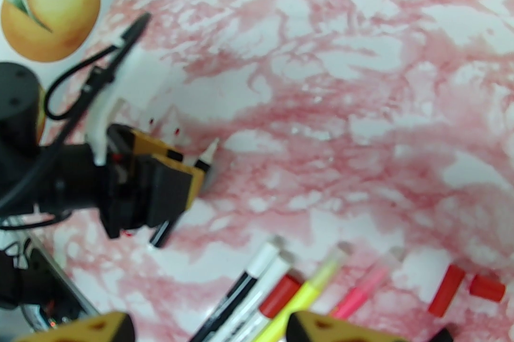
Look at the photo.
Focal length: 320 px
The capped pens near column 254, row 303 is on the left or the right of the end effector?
right
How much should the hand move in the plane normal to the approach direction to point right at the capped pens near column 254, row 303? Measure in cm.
right: 3.3, down: 12.3
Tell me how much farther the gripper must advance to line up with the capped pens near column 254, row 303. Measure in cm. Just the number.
11.2
